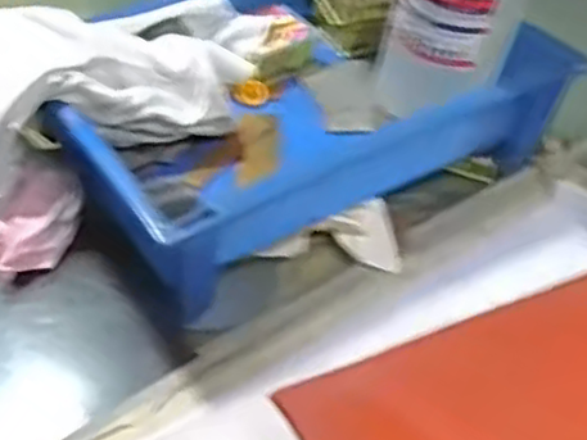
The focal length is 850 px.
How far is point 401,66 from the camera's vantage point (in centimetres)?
60.6

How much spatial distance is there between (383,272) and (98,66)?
0.726 feet

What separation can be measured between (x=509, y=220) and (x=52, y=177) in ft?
0.982

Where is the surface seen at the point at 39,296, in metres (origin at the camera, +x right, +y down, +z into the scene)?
(-0.162, 0.049, 0.526)

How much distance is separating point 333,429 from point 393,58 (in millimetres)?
264

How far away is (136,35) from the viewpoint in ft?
1.931

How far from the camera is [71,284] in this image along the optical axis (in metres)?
0.537

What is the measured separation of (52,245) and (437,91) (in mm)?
268

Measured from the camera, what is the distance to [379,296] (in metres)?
0.550

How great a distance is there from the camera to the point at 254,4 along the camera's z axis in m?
0.651

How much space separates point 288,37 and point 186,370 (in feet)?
0.845

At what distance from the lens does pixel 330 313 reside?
53.7 cm

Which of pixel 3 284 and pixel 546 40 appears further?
pixel 546 40

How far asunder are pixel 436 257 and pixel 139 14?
254 mm

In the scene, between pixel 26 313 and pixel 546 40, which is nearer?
pixel 26 313

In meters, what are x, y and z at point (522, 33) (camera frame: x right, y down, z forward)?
(0.134, -0.113, 0.584)

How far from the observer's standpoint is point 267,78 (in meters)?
0.629

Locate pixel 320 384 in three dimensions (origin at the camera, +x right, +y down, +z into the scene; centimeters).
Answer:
(1.3, 9.1, 48.4)

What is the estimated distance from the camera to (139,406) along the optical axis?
470mm

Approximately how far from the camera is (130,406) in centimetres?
47.0
